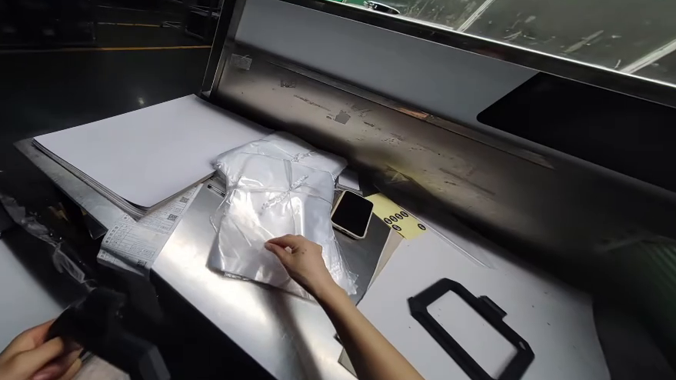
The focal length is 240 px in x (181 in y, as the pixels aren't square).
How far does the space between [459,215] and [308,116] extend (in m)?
0.480

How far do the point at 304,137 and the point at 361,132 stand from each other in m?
0.154

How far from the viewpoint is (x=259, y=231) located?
1.387ft

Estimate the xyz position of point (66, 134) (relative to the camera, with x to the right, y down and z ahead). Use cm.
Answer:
(-52.7, -13.5, 31.5)

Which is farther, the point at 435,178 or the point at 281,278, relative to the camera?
the point at 435,178

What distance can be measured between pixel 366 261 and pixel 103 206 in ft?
1.600

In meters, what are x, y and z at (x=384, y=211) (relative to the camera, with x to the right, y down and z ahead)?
(0.094, 0.062, 0.684)

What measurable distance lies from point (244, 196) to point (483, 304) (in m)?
0.473

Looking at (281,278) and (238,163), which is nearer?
(281,278)

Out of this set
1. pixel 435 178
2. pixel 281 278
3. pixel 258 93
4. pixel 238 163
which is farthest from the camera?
pixel 435 178

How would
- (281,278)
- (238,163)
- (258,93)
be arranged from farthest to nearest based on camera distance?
(258,93)
(238,163)
(281,278)

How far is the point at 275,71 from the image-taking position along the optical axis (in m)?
0.591

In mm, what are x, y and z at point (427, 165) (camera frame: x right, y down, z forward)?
(196, -83, 719)

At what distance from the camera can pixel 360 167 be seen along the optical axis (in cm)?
76.3

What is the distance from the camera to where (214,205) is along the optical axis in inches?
17.12

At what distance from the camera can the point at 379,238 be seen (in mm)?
611

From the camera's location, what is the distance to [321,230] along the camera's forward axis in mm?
501

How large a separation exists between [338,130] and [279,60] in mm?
292

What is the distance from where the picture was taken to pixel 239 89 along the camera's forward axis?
63.9 cm

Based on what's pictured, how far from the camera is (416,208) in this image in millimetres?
743

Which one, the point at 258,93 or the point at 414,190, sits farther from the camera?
the point at 414,190

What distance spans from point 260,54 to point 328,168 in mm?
441

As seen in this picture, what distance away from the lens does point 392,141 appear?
681mm
